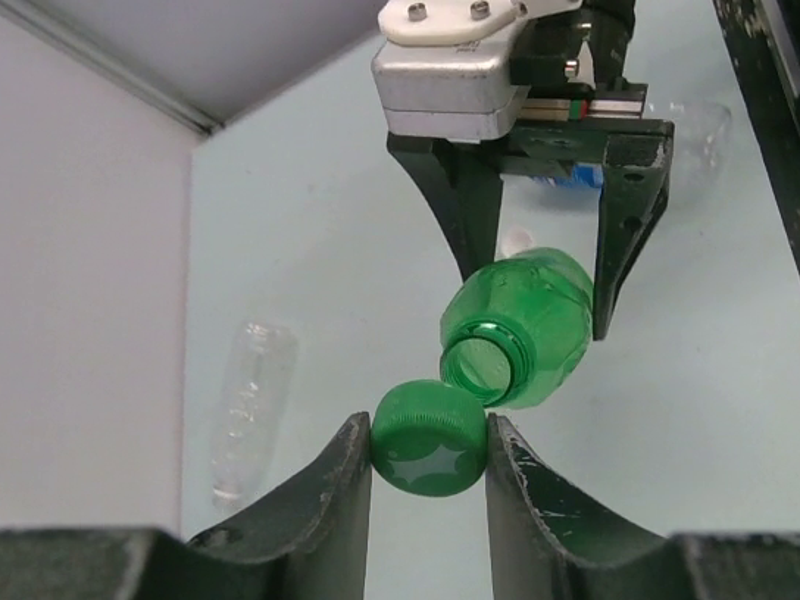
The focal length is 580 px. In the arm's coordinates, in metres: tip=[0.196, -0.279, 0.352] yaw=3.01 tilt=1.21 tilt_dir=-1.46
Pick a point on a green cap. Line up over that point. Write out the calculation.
Green cap: pixel (428, 427)
Spot straight below the gripper: (431, 425)
Offset right in the picture ≈ 0.007 m
Offset up in the picture ≈ -0.002 m
Picture right, in the arm's axes = (cos(yaw), sin(yaw)) = (cos(3.01), sin(3.01)) = (-0.991, 0.131)
Picture up, in the arm's axes = (-sin(yaw), cos(yaw)) = (-0.131, -0.991)
Move = offset right × picture right + offset up × picture up = 0.007 × (-0.991, 0.131) + (-0.002) × (-0.131, -0.991) = (-0.007, 0.003) m
Goal = tip + move = (0.196, -0.279) + (-0.007, 0.003) = (0.189, -0.276) m
Length of the move = √((-0.007)² + 0.003²) = 0.008 m
Lined up to begin with (within 0.02 m)? 0.008 < 0.02, so yes
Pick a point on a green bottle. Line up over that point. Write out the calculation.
Green bottle: pixel (516, 322)
Spot straight below the gripper: (431, 425)
Offset right in the picture ≈ 0.000 m
Offset up in the picture ≈ 0.043 m
Picture right, in the arm's axes = (cos(yaw), sin(yaw)) = (cos(3.01), sin(3.01)) = (-0.991, 0.131)
Picture up, in the arm's axes = (-sin(yaw), cos(yaw)) = (-0.131, -0.991)
Move = offset right × picture right + offset up × picture up = 0.000 × (-0.991, 0.131) + 0.043 × (-0.131, -0.991) = (-0.006, -0.043) m
Goal = tip + move = (0.196, -0.279) + (-0.006, -0.043) = (0.190, -0.322) m
Length of the move = √((-0.006)² + (-0.043)²) = 0.043 m
Lined up to begin with (within 0.02 m)? 0.043 ≥ 0.02, so no
